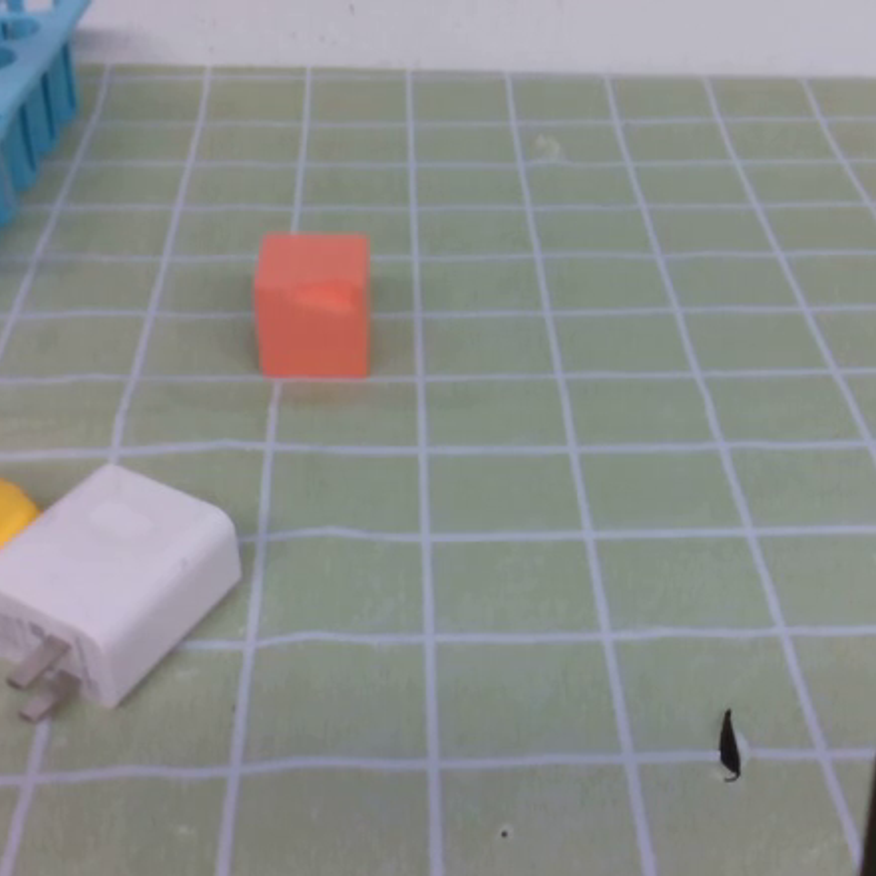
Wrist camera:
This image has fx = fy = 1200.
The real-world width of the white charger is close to 6.7 cm.
